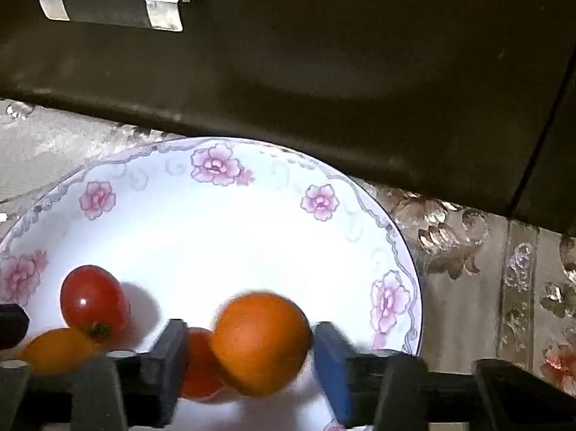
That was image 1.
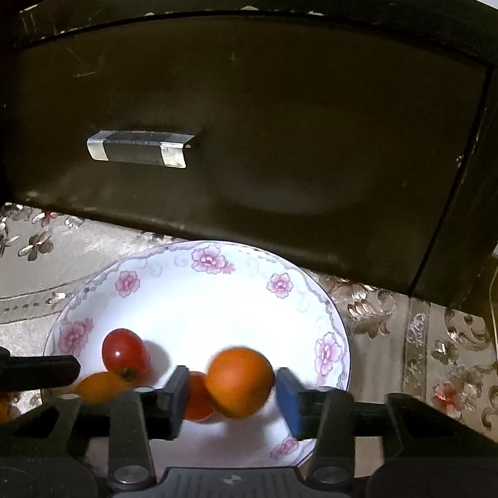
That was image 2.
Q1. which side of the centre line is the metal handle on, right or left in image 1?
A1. left

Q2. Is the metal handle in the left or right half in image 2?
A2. left

